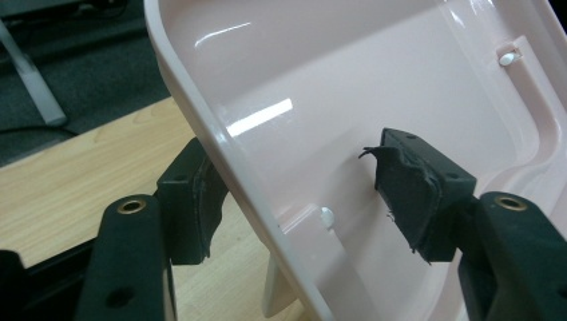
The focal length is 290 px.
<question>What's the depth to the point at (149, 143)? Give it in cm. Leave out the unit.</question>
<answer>29.0</answer>
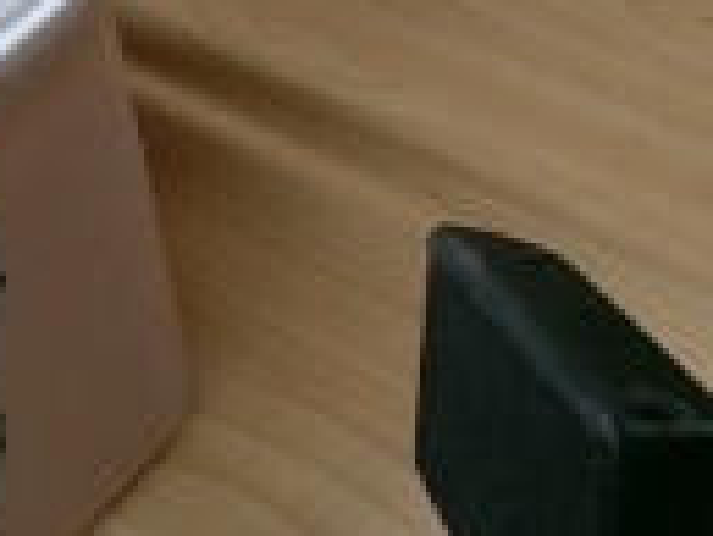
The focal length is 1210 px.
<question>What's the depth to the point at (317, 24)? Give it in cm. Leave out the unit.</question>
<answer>35.2</answer>
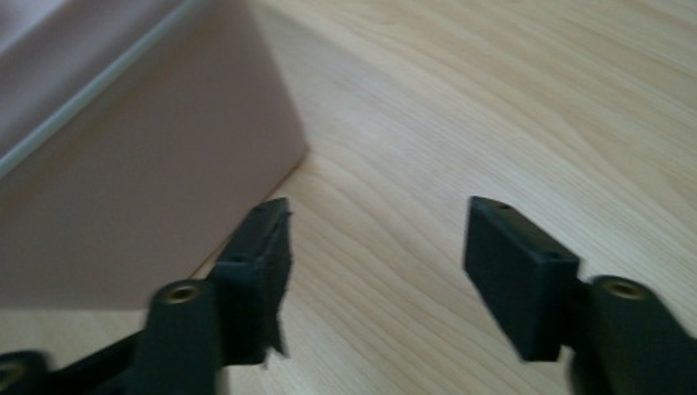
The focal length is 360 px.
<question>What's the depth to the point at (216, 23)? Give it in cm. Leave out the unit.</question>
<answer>11.6</answer>
